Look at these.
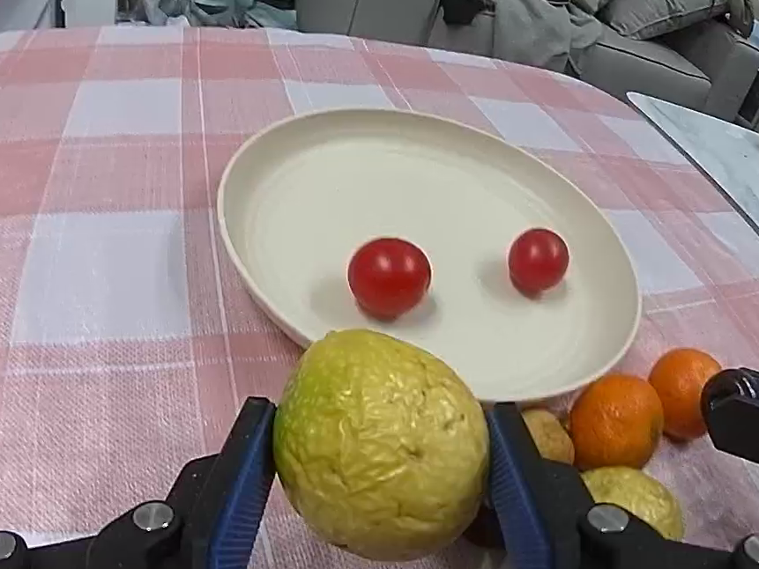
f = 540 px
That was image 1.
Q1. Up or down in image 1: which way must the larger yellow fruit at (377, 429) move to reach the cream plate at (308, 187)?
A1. up

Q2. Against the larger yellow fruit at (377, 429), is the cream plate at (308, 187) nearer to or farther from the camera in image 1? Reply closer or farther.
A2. farther

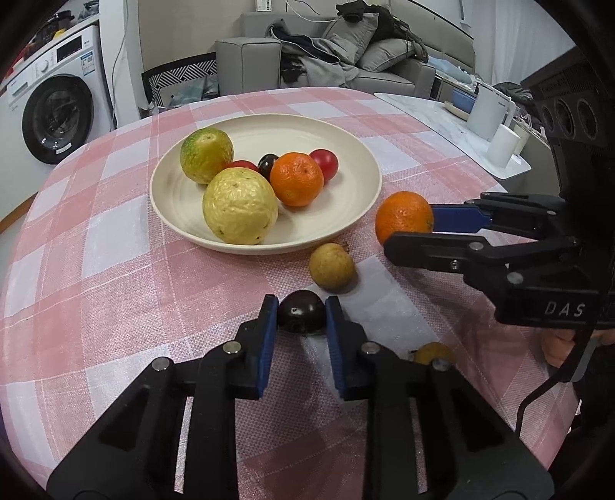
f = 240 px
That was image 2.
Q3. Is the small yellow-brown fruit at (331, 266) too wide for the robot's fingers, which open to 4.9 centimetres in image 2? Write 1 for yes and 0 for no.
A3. 0

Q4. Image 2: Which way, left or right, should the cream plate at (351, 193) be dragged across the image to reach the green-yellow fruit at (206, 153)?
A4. left

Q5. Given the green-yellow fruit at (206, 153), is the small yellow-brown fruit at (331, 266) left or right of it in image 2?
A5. right

